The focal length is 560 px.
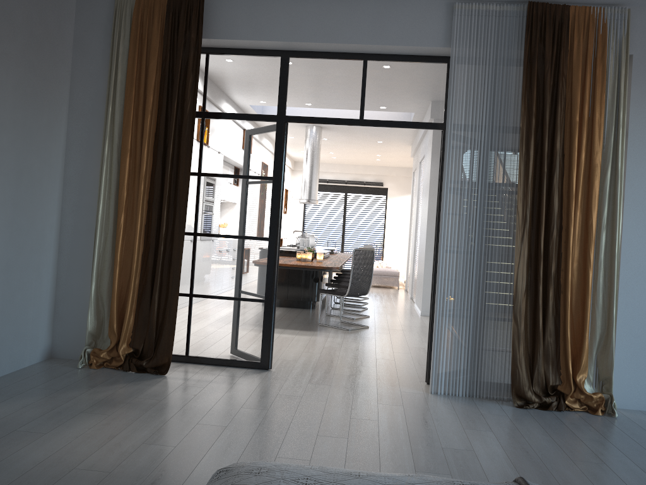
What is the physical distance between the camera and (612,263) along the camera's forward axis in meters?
4.16

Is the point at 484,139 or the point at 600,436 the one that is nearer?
the point at 600,436

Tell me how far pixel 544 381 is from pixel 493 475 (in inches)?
58.5

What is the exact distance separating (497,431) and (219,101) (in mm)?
3328

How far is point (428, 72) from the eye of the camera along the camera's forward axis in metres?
4.63

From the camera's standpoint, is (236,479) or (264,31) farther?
(264,31)

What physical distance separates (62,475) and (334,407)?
179 cm

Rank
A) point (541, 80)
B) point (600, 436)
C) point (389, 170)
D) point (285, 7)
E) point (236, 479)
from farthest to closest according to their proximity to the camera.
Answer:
1. point (389, 170)
2. point (285, 7)
3. point (541, 80)
4. point (600, 436)
5. point (236, 479)

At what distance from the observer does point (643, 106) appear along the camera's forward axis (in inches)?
168

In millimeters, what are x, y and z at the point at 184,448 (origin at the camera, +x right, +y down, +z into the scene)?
(-732, 1162, 2954)

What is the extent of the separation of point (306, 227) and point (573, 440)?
14253 millimetres

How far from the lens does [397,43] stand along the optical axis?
4.44 m

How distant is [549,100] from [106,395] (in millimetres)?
3830

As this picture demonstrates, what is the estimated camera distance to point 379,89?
15.3 feet

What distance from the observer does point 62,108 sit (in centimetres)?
458

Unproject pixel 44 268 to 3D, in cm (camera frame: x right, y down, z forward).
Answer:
(-223, 32, 448)

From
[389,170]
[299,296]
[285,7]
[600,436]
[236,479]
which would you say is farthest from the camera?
[389,170]

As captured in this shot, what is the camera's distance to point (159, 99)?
4540mm

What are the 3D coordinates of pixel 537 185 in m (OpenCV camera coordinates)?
(1.62, -0.32, 4.22)

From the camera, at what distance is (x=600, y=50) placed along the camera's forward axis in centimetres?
425

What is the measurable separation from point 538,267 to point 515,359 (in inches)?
27.5

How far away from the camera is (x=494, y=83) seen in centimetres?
435

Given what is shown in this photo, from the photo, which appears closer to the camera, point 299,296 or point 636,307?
point 636,307
